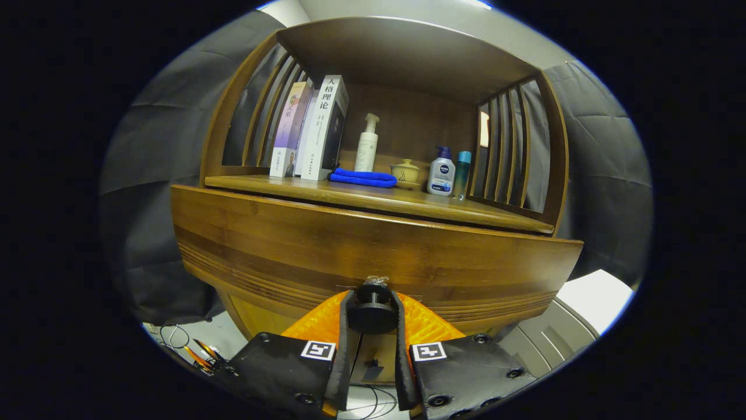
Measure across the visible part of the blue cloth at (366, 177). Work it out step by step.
Physical size ≈ 12.9 cm
Opposite edges: (331, 173), (395, 181)
Size in the image = √((395 - 331)² + (181 - 173)²) = 64 px
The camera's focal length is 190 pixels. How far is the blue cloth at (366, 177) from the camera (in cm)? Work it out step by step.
Depth = focal length × physical size / size in the image = 190 × 12.9 / 64 = 38.3 cm
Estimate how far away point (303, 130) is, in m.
0.337
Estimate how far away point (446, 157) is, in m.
0.418
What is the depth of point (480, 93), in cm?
36.0
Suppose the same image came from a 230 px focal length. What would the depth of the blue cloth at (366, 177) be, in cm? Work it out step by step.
Depth = focal length × physical size / size in the image = 230 × 12.9 / 64 = 46.4 cm
